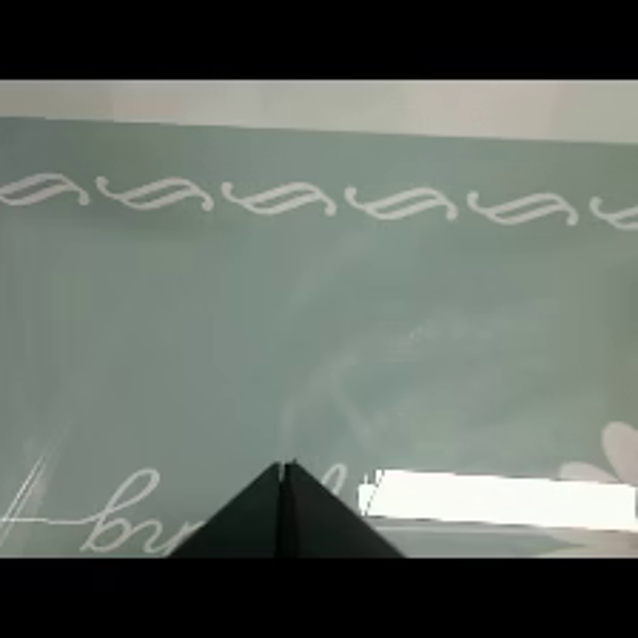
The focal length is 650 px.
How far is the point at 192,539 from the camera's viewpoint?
0.139 m

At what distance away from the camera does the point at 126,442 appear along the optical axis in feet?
0.789

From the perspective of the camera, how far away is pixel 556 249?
215mm

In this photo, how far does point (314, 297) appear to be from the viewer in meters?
0.220

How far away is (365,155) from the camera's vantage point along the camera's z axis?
0.668 feet

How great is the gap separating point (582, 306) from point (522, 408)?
42 mm

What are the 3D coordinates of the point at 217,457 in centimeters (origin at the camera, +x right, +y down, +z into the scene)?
(-2.2, 3.8, 24.4)

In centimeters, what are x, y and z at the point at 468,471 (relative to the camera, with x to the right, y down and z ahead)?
(7.3, 4.5, 24.8)

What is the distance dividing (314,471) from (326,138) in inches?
4.74

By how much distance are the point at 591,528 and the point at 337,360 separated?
0.126 metres

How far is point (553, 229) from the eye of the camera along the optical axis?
0.699 feet

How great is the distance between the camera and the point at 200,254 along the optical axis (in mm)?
214

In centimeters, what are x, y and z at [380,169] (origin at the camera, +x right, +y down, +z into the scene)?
(3.2, -5.8, 20.5)

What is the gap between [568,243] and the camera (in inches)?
8.46

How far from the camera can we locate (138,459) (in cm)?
24.3

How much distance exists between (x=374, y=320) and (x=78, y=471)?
12.4cm

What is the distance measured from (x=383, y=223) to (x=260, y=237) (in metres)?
0.040

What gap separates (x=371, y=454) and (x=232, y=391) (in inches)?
2.29
